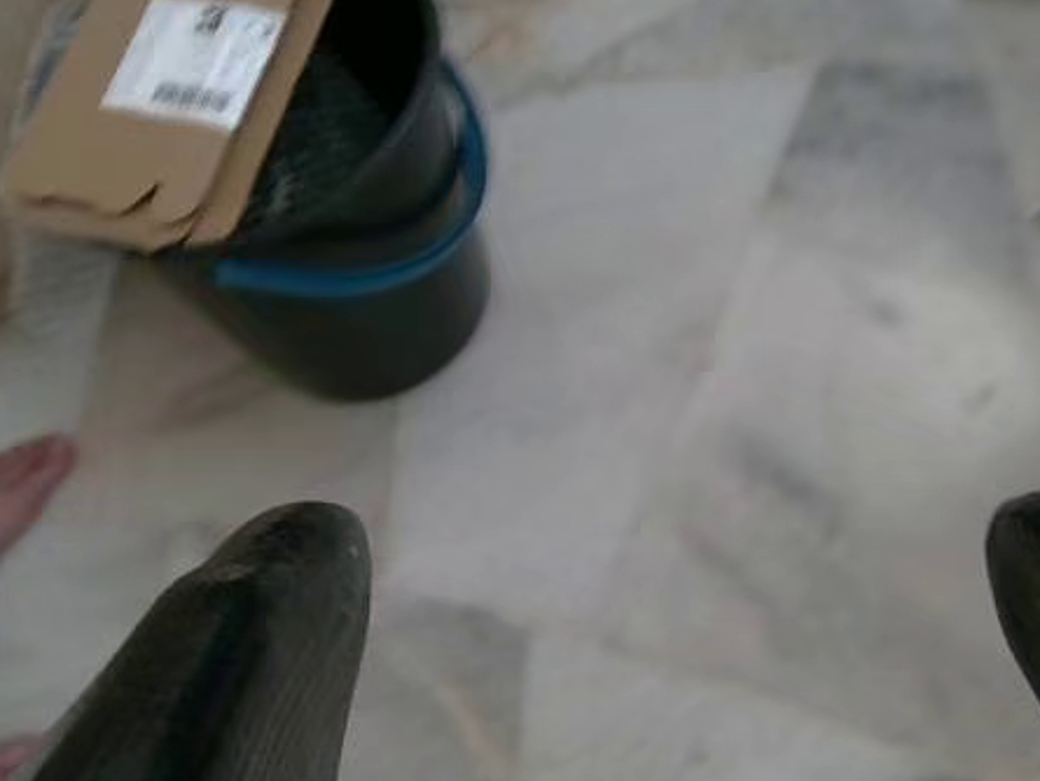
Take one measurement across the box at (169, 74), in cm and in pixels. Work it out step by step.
Real size ≈ 15.4 cm
Endpoints: (78, 35), (279, 122)
Size in pixels = √((279 − 78)² + (122 − 35)²) = 219 px
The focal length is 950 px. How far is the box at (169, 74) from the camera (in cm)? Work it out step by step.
Depth = focal length × real size ÷ size in pixels = 950 × 15.4 ÷ 219 = 66.8 cm
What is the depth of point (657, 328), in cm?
84.7
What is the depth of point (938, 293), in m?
0.831
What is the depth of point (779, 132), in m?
0.888
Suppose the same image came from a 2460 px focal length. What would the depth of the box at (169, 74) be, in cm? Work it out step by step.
Depth = focal length × real size ÷ size in pixels = 2460 × 15.4 ÷ 219 = 173.0 cm
